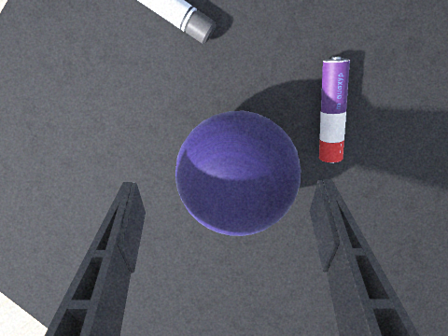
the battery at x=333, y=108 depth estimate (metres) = 0.144
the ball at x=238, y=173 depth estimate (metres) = 0.119
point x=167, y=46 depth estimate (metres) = 0.153
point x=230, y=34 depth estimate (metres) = 0.148
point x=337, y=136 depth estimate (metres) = 0.149
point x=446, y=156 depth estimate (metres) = 0.156
